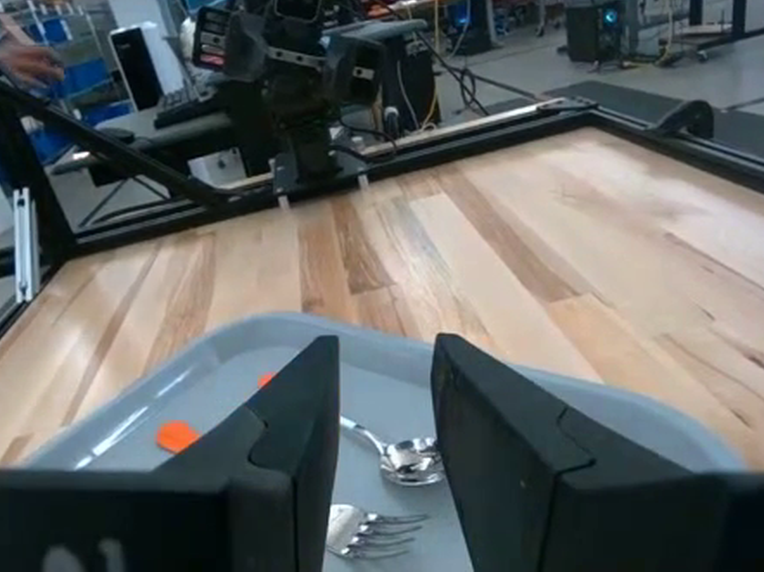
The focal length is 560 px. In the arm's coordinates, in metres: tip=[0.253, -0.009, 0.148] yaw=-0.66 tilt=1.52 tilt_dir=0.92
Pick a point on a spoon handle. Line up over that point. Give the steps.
Spoon handle: pixel (382, 450)
Spot straight below the gripper: below the picture
Gap right in the picture ≈ -0.023 m
Gap up in the picture ≈ 0.152 m
Picture right, in the arm's axes = (cos(yaw), sin(yaw)) = (cos(-0.66), sin(-0.66)) = (0.790, -0.613)
Picture up, in the arm's axes = (-sin(yaw), cos(yaw)) = (0.613, 0.790)
Move = gap right · picture right + gap up · picture up = -0.023 · (0.790, -0.613) + 0.152 · (0.613, 0.790) = (0.075, 0.134) m
Goal = tip + move = (0.253, -0.009) + (0.075, 0.134) = (0.328, 0.125) m
Distance to move = √(0.075² + 0.134²) = 0.154 m
Lined up before moving (within 0.02 m)? 0.154 ≥ 0.02, so no
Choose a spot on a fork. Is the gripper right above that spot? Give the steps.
Fork: pixel (367, 534)
Spot straight below the gripper: below the picture
Gap right in the picture ≈ -0.035 m
Gap up in the picture ≈ 0.102 m
Picture right, in the arm's axes = (cos(yaw), sin(yaw)) = (cos(-0.66), sin(-0.66)) = (0.790, -0.613)
Picture up, in the arm's axes = (-sin(yaw), cos(yaw)) = (0.613, 0.790)
Move = gap right · picture right + gap up · picture up = -0.035 · (0.790, -0.613) + 0.102 · (0.613, 0.790) = (0.035, 0.102) m
Goal = tip + move = (0.253, -0.009) + (0.035, 0.102) = (0.288, 0.093) m
Distance to move = √(0.035² + 0.102²) = 0.108 m
Lined up (within 0.02 m)? 0.108 ≥ 0.02, so no
